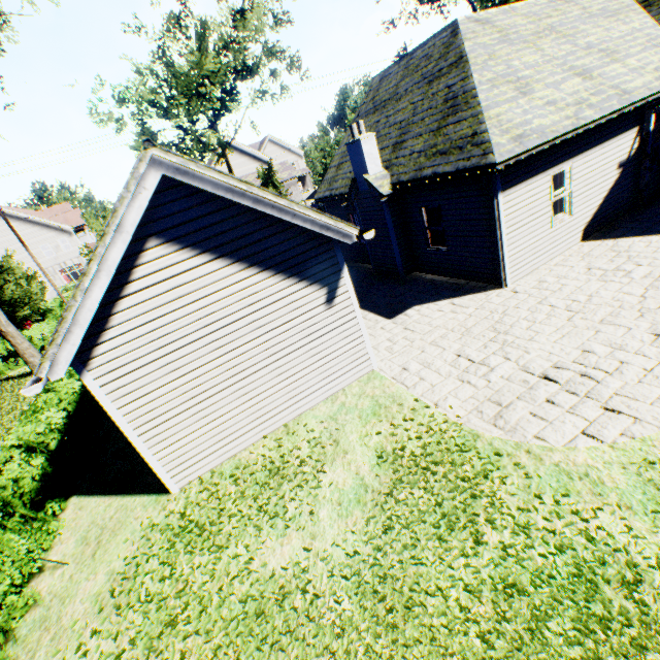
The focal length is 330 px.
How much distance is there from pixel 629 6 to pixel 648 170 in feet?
28.3

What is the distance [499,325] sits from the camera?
8156mm

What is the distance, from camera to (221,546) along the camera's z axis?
5277 millimetres

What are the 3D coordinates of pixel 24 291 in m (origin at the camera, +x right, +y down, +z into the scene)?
(-19.94, -2.52, 21.52)

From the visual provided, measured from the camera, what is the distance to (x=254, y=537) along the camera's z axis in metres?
5.27

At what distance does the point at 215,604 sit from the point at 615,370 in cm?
739

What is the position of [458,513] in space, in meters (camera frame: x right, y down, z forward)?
(1.76, 2.51, 4.53)

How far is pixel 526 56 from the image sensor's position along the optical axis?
1096 cm

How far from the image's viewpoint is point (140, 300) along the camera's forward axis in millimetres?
5566

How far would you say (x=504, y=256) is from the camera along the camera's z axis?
30.5ft

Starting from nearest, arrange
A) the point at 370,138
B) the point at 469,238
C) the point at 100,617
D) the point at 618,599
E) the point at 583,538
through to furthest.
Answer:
the point at 618,599
the point at 583,538
the point at 100,617
the point at 469,238
the point at 370,138

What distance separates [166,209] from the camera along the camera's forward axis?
5395 mm

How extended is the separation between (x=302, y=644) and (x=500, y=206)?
32.0ft

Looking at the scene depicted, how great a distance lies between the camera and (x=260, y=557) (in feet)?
16.3

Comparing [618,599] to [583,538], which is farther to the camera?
[583,538]

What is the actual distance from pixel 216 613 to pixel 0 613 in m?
4.20

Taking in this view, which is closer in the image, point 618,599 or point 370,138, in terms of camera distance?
point 618,599

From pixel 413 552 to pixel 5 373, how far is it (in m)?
26.1

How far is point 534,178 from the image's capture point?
9055 mm

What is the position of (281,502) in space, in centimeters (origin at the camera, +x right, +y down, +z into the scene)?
(-84, 298, 569)

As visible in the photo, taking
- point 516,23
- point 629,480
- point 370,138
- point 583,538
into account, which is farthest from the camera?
point 516,23

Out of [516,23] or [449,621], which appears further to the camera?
[516,23]

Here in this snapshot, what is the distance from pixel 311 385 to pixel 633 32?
58.2ft
